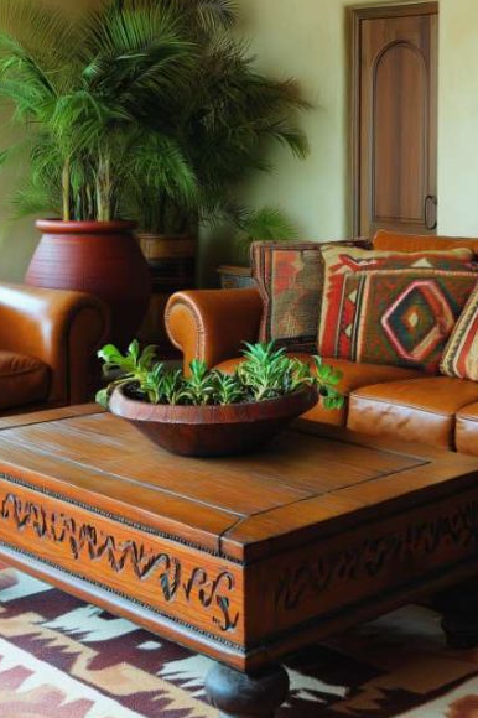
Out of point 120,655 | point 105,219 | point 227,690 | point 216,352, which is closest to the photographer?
point 227,690

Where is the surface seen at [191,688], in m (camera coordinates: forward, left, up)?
(2.57, 0.10, -0.70)

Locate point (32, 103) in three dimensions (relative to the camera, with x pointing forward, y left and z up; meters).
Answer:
(5.47, 0.96, 1.18)

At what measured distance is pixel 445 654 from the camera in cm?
272

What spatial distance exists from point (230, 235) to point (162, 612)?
4.45 meters

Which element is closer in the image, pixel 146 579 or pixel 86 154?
pixel 146 579

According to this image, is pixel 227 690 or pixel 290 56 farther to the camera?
pixel 290 56

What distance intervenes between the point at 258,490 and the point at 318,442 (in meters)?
0.46

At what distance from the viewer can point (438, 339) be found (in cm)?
402

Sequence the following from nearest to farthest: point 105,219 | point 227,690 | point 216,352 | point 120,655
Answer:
point 227,690 < point 120,655 < point 216,352 < point 105,219

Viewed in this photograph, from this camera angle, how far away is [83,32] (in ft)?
20.2

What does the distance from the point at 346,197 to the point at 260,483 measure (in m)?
3.76

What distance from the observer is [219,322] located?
4.36m

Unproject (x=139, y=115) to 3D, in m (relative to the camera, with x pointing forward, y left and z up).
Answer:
(5.60, 0.47, 1.16)

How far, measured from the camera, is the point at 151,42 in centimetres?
557

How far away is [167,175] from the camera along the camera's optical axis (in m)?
5.75

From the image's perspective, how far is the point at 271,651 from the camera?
226 cm

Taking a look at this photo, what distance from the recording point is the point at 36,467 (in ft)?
8.94

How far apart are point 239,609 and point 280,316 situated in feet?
7.53

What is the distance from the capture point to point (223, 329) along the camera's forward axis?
4359mm

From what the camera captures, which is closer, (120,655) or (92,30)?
(120,655)

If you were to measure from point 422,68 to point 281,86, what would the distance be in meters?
0.85

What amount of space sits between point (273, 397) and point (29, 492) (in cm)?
59
